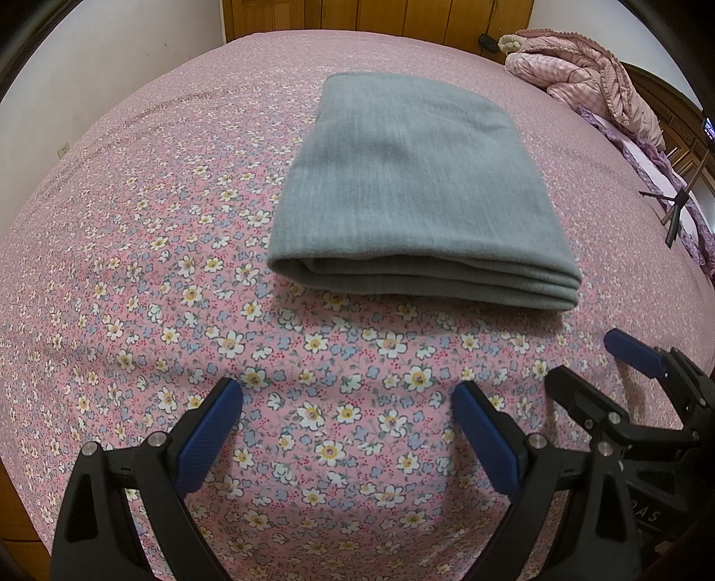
Q: In terms of distance from the camera, by what margin does the surface at (552, 130) exceed the surface at (518, 188)? Measure in inches. Round it.
A: about 7 inches
Q: What's the distance between the surface at (280, 100) and the surface at (552, 130)? Measure in inches. Round it.
A: about 18 inches
Q: In this image, which is closer: the surface at (234, 189) or the surface at (280, 100)?
A: the surface at (234, 189)
Q: So which is further, the surface at (338, 296) or the surface at (549, 162)?
A: the surface at (549, 162)
